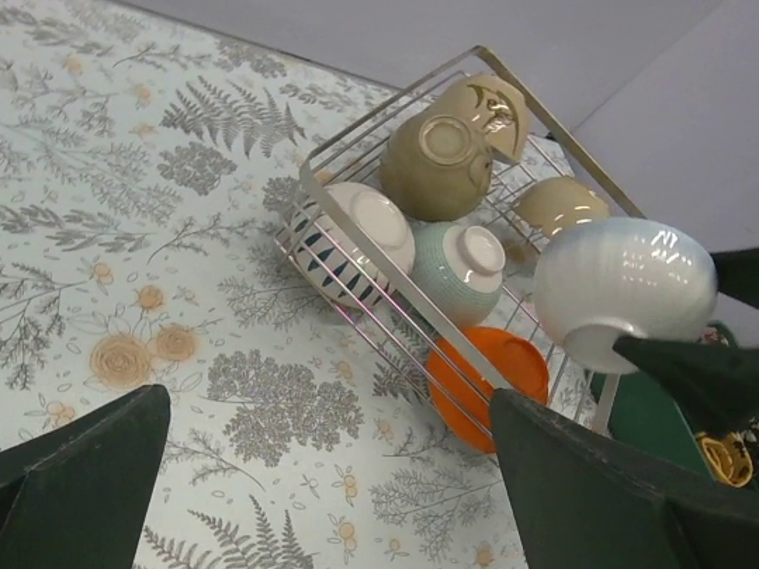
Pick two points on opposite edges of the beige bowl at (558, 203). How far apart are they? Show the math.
Physical size ≈ 7.8 cm
Edge pixels: (520, 217), (593, 192)
Size in pixels = sqrt((593 - 520)^2 + (217 - 192)^2) = 77 px
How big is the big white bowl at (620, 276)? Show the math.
Physical size ≈ 9.9 cm
Edge pixels: (624, 218), (624, 373)
Size in pixels = 373 - 218 = 155 px
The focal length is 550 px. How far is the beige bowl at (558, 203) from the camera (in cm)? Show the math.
Depth = focal length * physical size / size in pixels = 550 * 7.8 / 77 = 55.7 cm
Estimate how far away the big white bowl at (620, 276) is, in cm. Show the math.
Depth = focal length * physical size / size in pixels = 550 * 9.9 / 155 = 35.1 cm
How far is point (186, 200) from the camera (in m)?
0.457
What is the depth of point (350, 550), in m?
0.393
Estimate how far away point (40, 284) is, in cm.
36.3
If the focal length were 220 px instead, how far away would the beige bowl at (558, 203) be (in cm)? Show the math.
Depth = focal length * physical size / size in pixels = 220 * 7.8 / 77 = 22.3 cm
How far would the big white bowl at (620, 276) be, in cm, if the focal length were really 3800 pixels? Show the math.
Depth = focal length * physical size / size in pixels = 3800 * 9.9 / 155 = 242.7 cm
